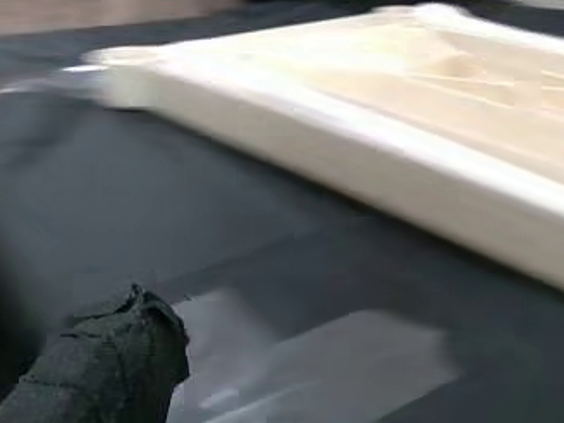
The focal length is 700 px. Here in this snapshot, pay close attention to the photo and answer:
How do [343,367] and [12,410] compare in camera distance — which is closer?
[12,410]

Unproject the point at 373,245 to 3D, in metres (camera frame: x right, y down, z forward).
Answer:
(0.046, 0.017, 0.341)

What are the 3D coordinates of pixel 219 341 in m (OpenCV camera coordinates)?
(-0.024, 0.051, 0.274)

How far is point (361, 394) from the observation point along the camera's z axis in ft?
0.796

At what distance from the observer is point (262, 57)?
1.767ft

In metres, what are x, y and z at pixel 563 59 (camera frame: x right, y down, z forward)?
(0.230, -0.125, 0.558)

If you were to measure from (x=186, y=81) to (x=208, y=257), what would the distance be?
0.194 meters

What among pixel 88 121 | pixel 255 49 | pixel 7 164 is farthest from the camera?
pixel 255 49

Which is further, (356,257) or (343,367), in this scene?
(356,257)

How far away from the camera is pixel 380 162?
367 millimetres

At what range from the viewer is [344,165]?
386mm

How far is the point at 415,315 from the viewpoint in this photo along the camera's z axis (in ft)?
0.937

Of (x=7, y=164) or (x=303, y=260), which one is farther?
(x=7, y=164)

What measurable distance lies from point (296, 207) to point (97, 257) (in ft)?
0.350

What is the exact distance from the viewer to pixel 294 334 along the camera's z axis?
0.276 meters

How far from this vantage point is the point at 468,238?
12.89 inches

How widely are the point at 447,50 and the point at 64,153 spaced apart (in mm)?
351

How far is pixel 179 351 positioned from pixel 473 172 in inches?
10.10

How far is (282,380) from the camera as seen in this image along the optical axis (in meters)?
0.252

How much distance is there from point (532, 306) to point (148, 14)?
945mm

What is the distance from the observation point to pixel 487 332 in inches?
10.70

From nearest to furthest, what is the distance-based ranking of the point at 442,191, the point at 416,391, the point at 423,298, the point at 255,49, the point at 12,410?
the point at 12,410, the point at 416,391, the point at 423,298, the point at 442,191, the point at 255,49

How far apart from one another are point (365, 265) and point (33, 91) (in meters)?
0.338
